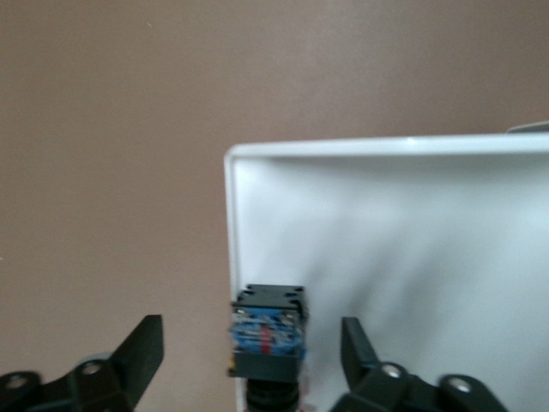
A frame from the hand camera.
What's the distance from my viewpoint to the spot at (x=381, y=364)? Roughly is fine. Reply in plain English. The spot at (x=381, y=364) sits about 110 millimetres away.
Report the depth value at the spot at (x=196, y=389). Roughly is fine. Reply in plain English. 379 millimetres, roughly.
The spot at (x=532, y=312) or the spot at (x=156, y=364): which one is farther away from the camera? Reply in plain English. The spot at (x=532, y=312).
